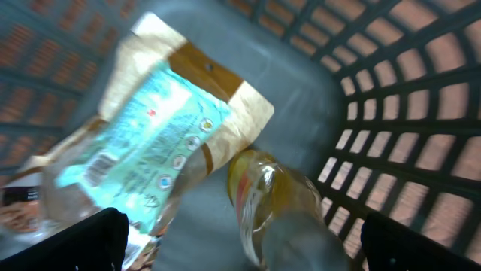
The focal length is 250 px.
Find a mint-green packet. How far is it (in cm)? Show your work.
Location: (124, 172)
Edges: (101, 207), (187, 81)
Size in the image = √((187 - 101)² + (207 - 81)²) = 153 px
Actual size ≈ 12.3 cm
Distance = focal length · actual size / size in the image = 250 · 12.3 / 153 = 20.1 cm
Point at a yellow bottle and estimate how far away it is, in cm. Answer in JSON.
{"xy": [289, 242], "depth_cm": 9.3}
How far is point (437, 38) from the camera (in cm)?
14.4
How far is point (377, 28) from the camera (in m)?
0.17
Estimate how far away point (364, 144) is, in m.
0.21
